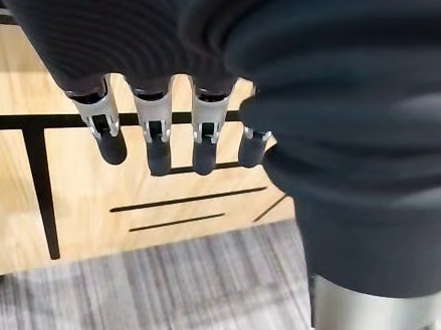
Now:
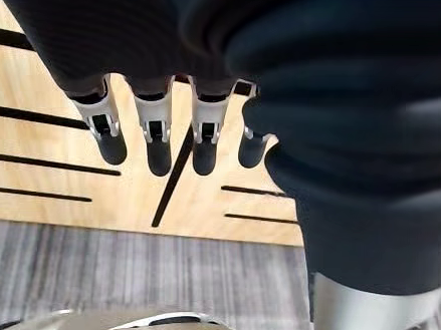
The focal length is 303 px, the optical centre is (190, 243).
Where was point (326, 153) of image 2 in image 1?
on the gripper
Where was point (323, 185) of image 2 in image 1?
on the gripper
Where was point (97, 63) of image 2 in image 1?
on the gripper
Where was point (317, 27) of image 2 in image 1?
on the gripper
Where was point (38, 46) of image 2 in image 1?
on the gripper
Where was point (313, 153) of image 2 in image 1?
on the gripper
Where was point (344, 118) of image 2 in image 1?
on the gripper
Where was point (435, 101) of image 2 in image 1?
on the gripper
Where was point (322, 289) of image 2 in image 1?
on the gripper
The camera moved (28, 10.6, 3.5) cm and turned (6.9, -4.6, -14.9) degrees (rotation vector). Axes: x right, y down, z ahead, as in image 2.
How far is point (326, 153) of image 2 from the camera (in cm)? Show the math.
Same point in image 1: it moves with the camera, so can't triangulate
Estimated depth ≈ 5.5 cm
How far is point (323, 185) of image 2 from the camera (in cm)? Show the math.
Same point in image 1: it moves with the camera, so can't triangulate
Estimated depth ≈ 5.9 cm
